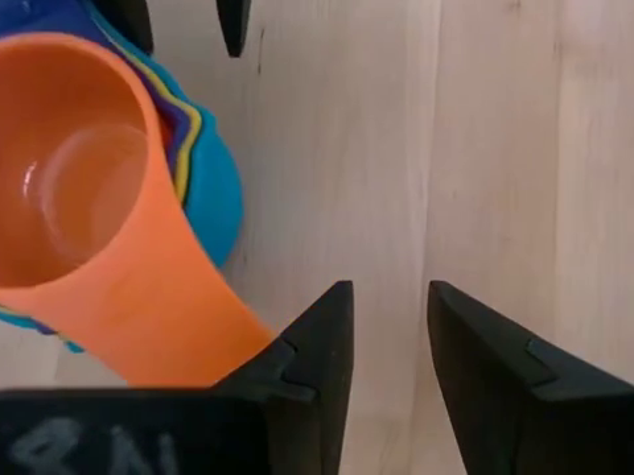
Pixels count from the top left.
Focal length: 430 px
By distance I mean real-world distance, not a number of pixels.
| direct distance the spot at pixel (482, 238)–the spot at pixel (53, 359) | 18 centimetres |
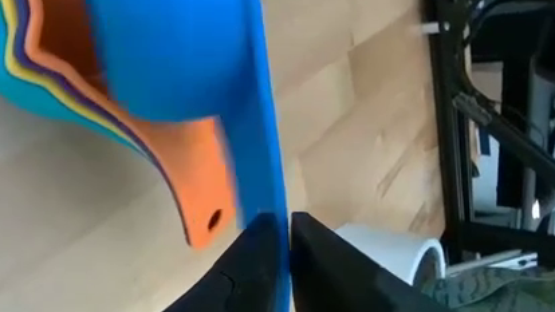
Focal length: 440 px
| direct distance the spot at pixel (339, 300)–the spot at pixel (36, 197) | 14 centimetres |
